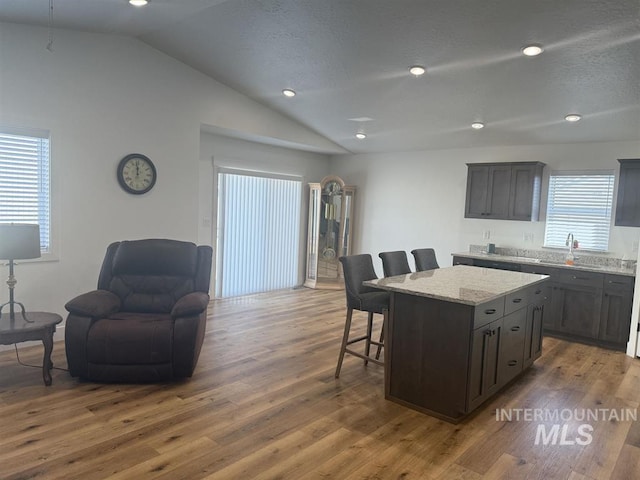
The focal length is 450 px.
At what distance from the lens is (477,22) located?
335cm

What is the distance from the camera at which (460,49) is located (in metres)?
3.79

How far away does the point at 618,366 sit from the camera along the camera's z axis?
4.33m

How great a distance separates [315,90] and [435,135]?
190 centimetres

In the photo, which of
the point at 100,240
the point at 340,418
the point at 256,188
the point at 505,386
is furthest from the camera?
the point at 256,188

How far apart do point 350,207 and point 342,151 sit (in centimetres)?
95

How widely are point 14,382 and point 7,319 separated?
47 cm

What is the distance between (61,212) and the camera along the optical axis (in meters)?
4.34

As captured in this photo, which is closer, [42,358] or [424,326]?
[424,326]

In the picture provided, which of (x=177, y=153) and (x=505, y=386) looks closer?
(x=505, y=386)

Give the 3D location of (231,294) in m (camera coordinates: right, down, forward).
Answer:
(-1.32, 0.81, 6.77)

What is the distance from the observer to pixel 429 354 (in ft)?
10.3

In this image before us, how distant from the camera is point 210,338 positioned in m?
4.64

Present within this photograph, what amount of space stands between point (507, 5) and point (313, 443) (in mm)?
3117

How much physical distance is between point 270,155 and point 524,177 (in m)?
3.65

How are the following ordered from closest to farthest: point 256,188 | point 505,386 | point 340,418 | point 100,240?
1. point 340,418
2. point 505,386
3. point 100,240
4. point 256,188

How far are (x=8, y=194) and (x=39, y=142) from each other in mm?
547

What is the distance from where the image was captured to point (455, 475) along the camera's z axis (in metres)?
2.44

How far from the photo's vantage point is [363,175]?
777 centimetres

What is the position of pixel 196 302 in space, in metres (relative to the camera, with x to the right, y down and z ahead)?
(-0.98, 0.49, 3.60)

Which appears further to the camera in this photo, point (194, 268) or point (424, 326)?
point (194, 268)

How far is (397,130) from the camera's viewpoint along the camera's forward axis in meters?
6.21

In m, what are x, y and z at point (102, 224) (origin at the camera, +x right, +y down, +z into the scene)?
(-2.22, -0.16, 4.64)
